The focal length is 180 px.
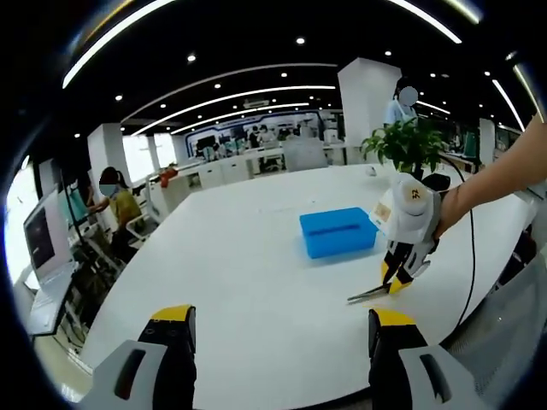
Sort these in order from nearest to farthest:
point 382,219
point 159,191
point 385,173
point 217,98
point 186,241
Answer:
point 382,219 < point 186,241 < point 385,173 < point 159,191 < point 217,98

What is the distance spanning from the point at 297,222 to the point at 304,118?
5444mm

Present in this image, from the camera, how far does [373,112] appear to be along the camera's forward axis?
2.369 meters

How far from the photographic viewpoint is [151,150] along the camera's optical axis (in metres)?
4.568

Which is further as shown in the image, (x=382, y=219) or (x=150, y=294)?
(x=150, y=294)

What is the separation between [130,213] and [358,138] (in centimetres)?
374.3

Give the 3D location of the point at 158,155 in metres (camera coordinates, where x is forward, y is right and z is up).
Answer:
(4.616, -4.100, 2.211)

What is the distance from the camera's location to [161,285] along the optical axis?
1.144 feet

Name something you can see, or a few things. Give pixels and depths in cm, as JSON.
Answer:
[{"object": "green plant", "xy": [405, 144], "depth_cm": 52.7}]

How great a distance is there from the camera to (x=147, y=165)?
4402 mm

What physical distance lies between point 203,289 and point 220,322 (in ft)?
0.332

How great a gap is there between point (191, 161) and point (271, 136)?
8.706ft

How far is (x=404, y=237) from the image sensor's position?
0.541 feet

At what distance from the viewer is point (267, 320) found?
0.260m

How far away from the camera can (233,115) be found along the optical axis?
464.6cm

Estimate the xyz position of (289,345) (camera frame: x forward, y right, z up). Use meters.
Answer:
(0.216, 0.009, -0.178)

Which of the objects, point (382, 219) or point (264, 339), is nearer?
point (382, 219)

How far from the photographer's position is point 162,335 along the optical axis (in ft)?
0.200
